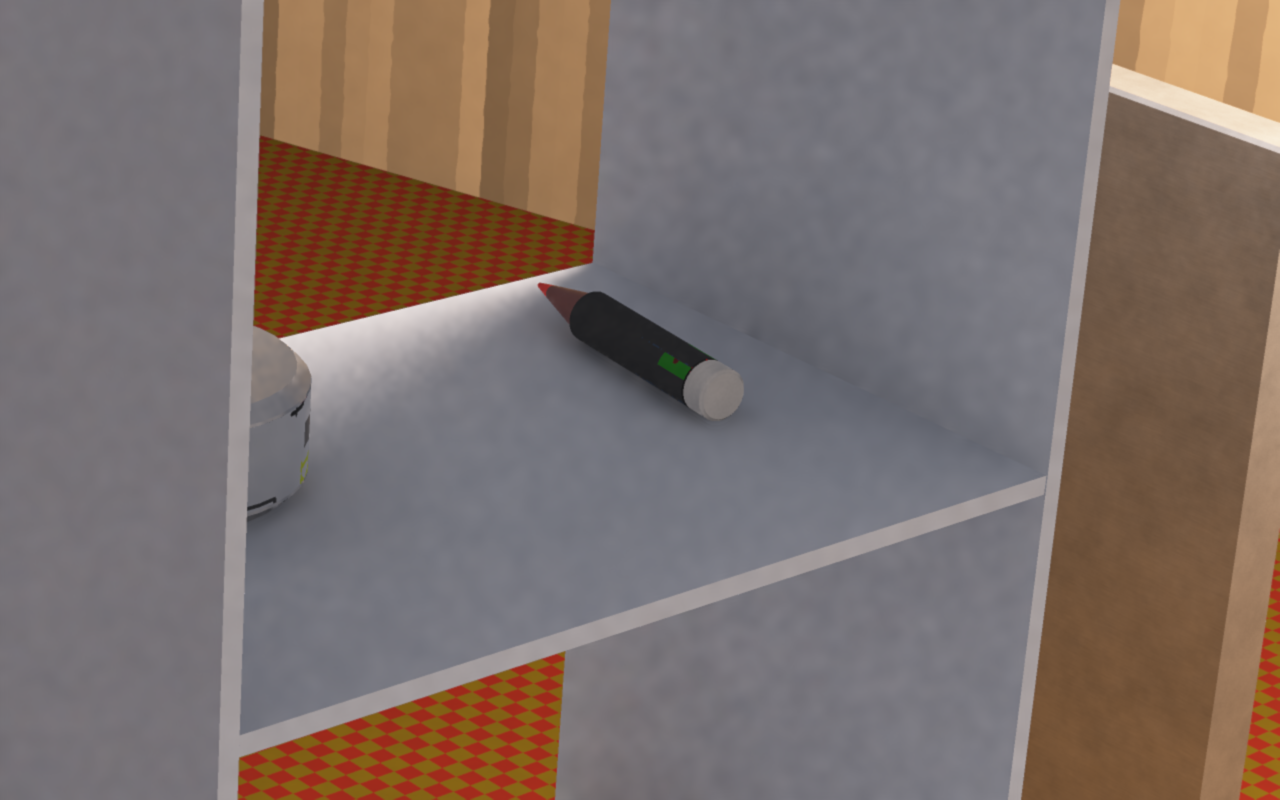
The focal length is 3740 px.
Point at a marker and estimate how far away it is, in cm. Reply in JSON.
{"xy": [649, 351], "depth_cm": 112.0}
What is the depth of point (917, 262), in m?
1.109
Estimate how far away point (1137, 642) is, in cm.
338.0
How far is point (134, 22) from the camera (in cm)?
86.3
